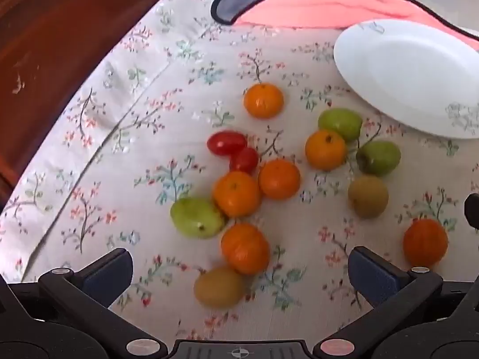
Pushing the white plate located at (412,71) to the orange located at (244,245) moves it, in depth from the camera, closer
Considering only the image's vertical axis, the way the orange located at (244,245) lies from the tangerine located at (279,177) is down.
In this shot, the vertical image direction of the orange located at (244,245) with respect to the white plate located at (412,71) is down.
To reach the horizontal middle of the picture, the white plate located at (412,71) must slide left.
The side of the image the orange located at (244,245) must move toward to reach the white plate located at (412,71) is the right.
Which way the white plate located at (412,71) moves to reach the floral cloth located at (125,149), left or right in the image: left.
